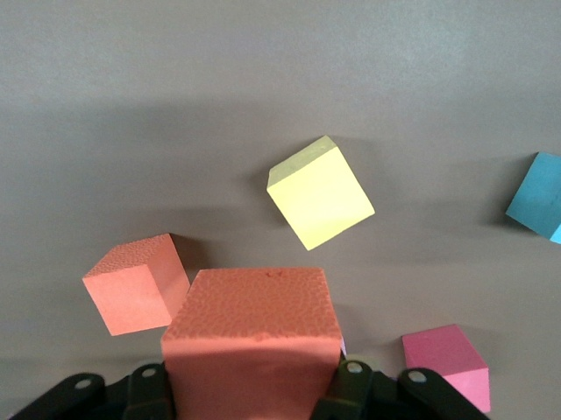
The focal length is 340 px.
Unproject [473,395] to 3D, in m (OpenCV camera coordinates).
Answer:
(0.182, 0.176, 0.319)

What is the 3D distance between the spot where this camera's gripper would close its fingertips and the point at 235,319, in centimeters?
4.8

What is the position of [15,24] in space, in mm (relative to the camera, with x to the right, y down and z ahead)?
(-209, -146, 264)

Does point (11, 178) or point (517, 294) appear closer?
point (11, 178)

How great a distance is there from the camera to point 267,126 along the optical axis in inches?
11.41

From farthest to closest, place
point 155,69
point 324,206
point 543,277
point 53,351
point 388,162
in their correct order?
point 53,351, point 543,277, point 388,162, point 155,69, point 324,206

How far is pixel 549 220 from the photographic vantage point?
270 mm

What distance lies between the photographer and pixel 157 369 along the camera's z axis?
114mm

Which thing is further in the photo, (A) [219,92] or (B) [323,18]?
(A) [219,92]

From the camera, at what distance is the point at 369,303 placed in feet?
1.157

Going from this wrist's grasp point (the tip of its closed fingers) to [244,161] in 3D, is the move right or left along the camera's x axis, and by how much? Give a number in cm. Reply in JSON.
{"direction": "left", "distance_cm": 2.3}

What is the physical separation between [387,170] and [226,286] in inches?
8.12

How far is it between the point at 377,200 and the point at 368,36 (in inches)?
5.44

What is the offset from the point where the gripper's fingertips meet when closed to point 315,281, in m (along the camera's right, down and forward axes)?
(0.026, -0.028, -0.008)

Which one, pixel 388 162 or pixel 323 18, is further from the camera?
pixel 388 162

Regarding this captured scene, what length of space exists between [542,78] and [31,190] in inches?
17.89

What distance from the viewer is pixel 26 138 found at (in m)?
0.295

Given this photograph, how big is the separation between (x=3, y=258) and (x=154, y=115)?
222 millimetres

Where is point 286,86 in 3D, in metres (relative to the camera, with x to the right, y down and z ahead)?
(0.003, -0.103, 0.278)

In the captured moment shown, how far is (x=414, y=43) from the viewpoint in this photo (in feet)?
0.870

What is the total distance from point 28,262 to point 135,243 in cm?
11.9

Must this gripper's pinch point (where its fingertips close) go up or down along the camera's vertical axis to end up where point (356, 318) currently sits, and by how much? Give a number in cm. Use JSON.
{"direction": "down", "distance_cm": 5.4}

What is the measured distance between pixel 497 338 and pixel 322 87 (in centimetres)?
32.8

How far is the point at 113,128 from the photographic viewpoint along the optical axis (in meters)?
0.291

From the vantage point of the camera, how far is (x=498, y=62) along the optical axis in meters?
0.269

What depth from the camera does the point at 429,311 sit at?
35.6cm

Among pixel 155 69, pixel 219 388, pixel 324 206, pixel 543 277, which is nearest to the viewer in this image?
pixel 219 388
